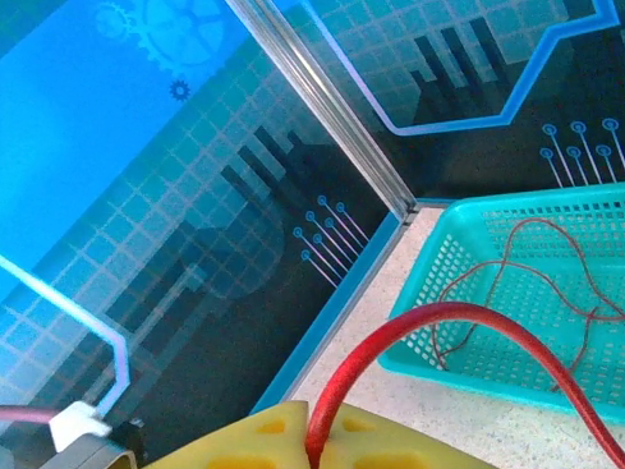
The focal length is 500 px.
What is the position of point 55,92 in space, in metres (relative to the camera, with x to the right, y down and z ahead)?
(-0.325, -0.179, 0.628)

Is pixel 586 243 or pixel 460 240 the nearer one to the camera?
pixel 586 243

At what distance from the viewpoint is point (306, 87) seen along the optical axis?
2.696 ft

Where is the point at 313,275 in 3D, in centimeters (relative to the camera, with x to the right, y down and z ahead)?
(0.2, 7.2, 88.0)

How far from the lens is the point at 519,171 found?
72.8cm

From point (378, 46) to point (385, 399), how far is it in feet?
1.593

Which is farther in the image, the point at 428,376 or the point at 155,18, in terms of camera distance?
the point at 155,18

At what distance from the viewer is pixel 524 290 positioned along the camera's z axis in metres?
0.640

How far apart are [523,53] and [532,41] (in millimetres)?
19

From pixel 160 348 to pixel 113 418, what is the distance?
4.54 inches

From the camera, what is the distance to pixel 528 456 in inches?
19.92

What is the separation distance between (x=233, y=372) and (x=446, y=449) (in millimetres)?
772

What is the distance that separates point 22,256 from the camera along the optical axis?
0.621 meters

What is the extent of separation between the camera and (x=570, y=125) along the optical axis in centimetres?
61.0

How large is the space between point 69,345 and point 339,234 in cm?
47.0

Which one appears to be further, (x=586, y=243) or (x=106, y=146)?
(x=106, y=146)

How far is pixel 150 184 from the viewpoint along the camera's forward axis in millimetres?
704

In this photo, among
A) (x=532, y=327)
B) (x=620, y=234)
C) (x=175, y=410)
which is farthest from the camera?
(x=175, y=410)

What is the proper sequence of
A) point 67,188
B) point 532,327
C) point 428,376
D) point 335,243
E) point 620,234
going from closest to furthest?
1. point 428,376
2. point 620,234
3. point 532,327
4. point 67,188
5. point 335,243

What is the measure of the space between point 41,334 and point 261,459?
2.206 feet

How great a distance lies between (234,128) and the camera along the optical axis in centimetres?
77.2

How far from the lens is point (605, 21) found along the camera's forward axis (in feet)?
1.606

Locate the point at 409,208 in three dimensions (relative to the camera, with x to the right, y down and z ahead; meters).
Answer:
(0.185, -0.048, 0.959)
